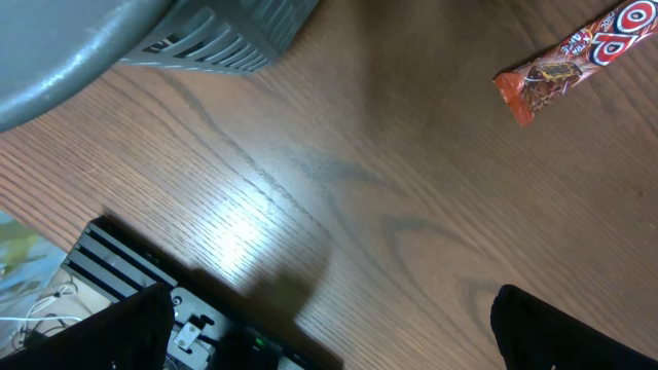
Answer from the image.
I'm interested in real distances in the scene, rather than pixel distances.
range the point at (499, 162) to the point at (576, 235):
115 millimeters
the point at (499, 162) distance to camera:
330 millimeters
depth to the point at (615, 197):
335 millimeters
